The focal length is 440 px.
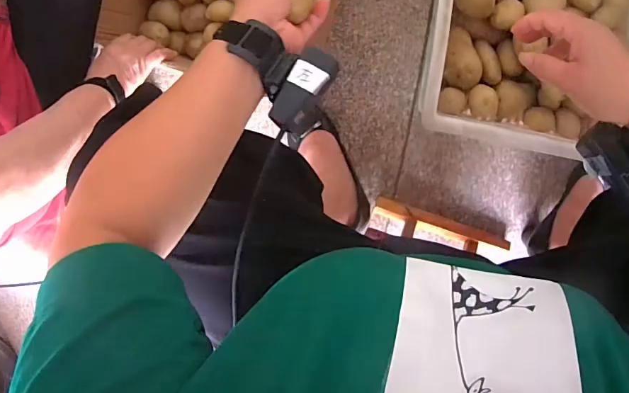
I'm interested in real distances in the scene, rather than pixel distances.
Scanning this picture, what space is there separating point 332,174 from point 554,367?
46.2 cm

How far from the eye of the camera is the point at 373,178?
0.728 metres

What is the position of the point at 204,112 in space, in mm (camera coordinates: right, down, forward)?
(-82, -62, 314)

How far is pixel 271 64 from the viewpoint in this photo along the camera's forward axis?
33.9 cm

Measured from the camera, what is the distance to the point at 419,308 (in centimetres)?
26.8

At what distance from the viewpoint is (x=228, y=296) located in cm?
38.0

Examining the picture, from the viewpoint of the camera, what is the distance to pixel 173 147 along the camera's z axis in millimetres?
303

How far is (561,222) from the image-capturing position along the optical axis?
59.8 centimetres

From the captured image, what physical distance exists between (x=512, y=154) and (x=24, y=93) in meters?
0.724

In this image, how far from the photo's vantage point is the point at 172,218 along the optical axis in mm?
320

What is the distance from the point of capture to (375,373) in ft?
0.725

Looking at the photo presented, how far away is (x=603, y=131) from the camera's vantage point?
28.7cm

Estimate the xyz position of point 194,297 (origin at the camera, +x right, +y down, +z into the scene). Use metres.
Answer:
(-0.104, 0.090, 0.365)

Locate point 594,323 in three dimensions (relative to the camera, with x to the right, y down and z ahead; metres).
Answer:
(0.190, 0.092, 0.244)

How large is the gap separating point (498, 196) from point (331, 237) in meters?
0.358

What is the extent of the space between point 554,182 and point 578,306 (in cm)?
50.2
